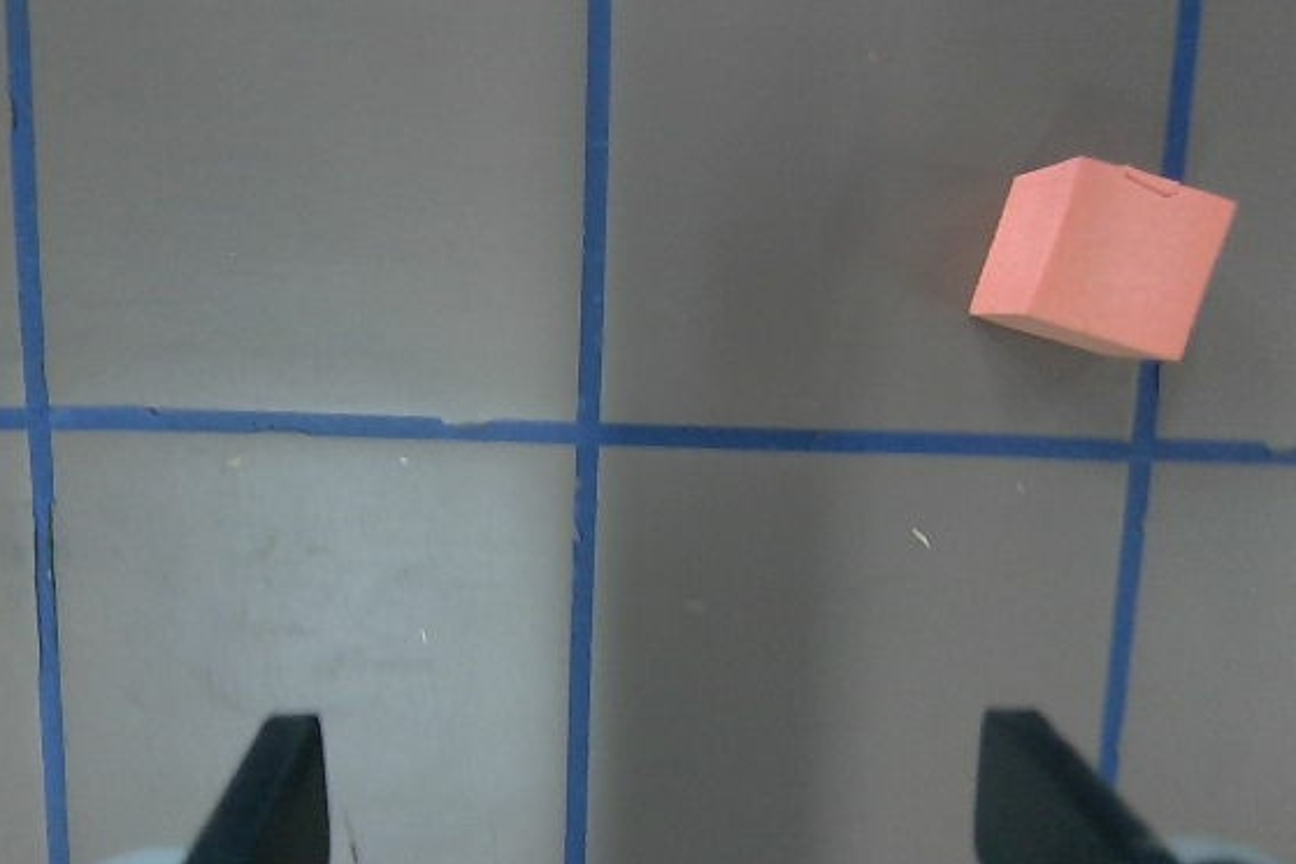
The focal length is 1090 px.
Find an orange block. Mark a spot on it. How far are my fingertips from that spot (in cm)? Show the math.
Where the fingertips would meet: at (650, 736), depth ≈ 15.9 cm
Orange block: at (1102, 256), depth ≈ 40.3 cm
Ahead = object depth - fingertip depth = 40.3 - 15.9 = 24.4 cm
Right of the fingertips ≈ 18.5 cm
Down from the fingertips ≈ -11.9 cm
Distance = sqrt(ahead^2 + right^2 + down^2) = sqrt(24.4^2 + 18.5^2 + (-11.9)^2) = 32.9 cm
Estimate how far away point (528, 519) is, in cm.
47.9
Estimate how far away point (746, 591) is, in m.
0.48
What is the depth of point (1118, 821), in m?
0.11
